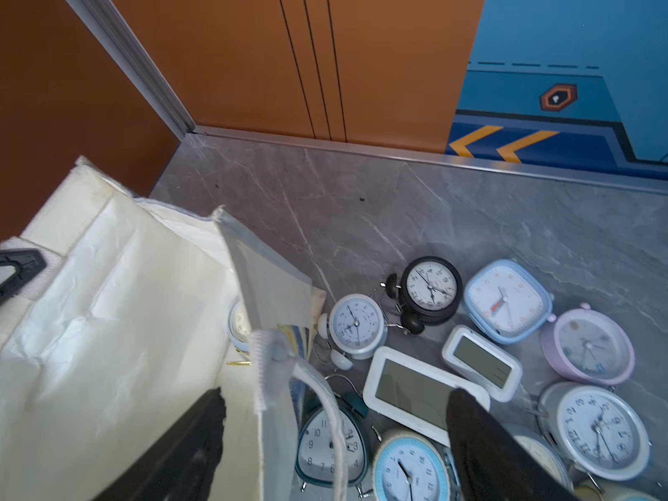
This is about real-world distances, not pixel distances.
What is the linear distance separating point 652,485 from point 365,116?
61.7 centimetres

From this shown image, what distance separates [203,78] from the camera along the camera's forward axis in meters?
0.582

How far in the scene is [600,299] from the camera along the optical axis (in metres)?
0.392

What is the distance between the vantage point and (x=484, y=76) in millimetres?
421

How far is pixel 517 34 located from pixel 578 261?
314mm

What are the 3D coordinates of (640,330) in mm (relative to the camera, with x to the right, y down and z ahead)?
(407, 99, 370)

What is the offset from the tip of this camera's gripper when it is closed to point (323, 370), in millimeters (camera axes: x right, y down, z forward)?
(-17, 112, 313)

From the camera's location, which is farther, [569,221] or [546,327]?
[569,221]

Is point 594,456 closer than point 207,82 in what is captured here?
Yes

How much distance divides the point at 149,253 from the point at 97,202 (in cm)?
6.4

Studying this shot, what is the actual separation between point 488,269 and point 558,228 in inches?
6.21

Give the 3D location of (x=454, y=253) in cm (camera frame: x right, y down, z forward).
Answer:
(19.5, 0.4, 45.2)

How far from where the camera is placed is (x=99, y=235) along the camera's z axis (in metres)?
0.252

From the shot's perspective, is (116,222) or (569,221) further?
(569,221)

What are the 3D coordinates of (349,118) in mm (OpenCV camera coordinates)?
(31, -251, 568)

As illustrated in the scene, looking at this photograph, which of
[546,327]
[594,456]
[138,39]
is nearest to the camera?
[594,456]

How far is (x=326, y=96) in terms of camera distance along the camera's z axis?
1.772ft

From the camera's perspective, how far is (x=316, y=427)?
1.130 ft

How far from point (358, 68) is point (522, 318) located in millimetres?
440

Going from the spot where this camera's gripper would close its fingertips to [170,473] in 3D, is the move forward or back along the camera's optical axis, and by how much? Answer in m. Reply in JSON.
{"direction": "back", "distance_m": 0.028}

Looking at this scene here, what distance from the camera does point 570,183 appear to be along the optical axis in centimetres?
47.2

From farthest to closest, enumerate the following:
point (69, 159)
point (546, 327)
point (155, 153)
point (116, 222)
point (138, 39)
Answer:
point (155, 153) → point (138, 39) → point (69, 159) → point (546, 327) → point (116, 222)

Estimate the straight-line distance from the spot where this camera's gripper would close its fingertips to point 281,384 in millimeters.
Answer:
77

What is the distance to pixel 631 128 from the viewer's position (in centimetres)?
42.0

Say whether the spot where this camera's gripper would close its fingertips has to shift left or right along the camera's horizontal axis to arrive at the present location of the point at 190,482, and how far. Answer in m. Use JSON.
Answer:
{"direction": "left", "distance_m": 0.042}

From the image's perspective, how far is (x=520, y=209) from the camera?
0.465m

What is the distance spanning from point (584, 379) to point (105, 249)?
1.736 ft
